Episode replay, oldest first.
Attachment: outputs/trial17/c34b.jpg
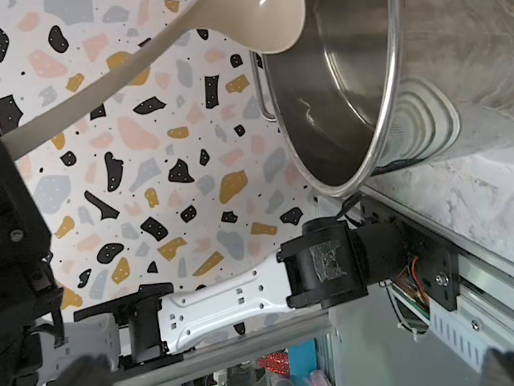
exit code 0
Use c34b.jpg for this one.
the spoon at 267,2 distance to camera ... 0.332 m
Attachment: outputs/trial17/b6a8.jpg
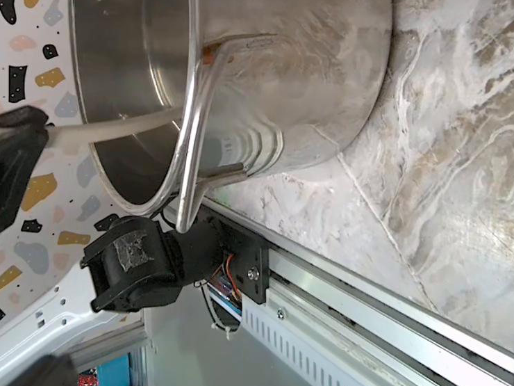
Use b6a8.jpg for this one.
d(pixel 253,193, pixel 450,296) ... 0.252 m
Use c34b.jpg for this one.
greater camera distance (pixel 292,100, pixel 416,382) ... Pixel 416,382
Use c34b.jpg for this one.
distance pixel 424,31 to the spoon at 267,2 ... 0.147 m
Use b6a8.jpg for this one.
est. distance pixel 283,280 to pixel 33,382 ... 0.437 m
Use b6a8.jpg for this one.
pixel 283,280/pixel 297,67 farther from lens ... Pixel 283,280
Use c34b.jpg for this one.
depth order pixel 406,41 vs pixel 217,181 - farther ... Pixel 217,181
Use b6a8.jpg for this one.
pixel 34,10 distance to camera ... 0.714 m
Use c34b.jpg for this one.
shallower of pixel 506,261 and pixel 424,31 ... Pixel 424,31
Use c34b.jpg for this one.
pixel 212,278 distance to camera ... 0.880 m
